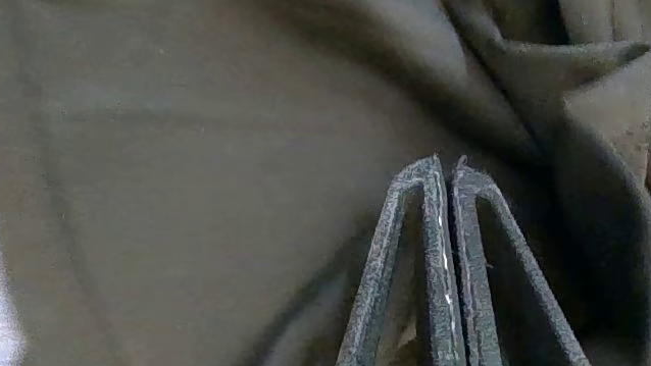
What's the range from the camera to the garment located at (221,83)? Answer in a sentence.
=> Its depth is about 14.7 cm.
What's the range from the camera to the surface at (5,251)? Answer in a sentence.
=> Its depth is about 14.5 cm.
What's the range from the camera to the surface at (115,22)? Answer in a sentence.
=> Its depth is about 14.3 cm.
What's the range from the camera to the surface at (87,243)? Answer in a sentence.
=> Its depth is about 14.6 cm.
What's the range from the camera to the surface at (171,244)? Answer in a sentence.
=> Its depth is about 14.8 cm.
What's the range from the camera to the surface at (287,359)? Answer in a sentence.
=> Its depth is about 15.1 cm.
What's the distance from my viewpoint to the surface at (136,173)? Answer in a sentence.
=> It's 14.6 cm away.
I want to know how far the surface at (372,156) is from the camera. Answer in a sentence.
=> It's roughly 15.3 cm from the lens.
